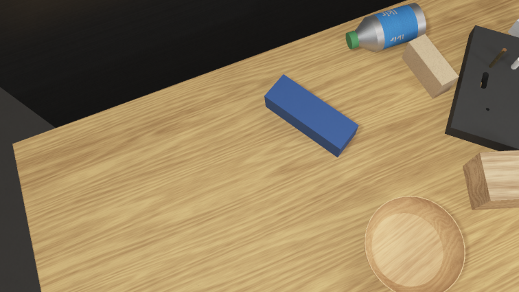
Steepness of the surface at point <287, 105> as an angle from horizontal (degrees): 0
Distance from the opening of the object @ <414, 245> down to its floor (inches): 1.7
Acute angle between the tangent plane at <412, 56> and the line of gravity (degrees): 0
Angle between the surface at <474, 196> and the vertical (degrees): 0
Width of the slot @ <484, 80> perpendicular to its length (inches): 0.4
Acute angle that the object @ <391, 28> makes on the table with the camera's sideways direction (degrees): 18
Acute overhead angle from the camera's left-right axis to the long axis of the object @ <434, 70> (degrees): 62
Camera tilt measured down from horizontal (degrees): 70
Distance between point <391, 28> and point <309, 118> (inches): 8.4
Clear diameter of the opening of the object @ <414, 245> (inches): 5.5
